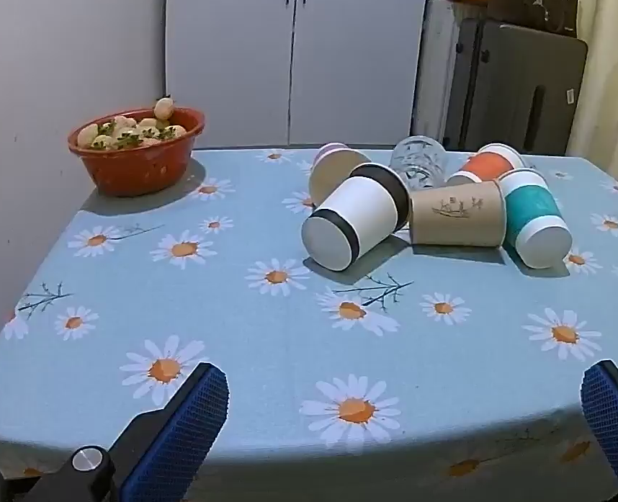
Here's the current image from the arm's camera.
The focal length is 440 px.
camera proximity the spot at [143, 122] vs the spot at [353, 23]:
The spot at [143, 122].
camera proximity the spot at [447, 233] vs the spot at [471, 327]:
The spot at [471, 327].
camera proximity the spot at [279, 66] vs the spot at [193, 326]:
The spot at [193, 326].
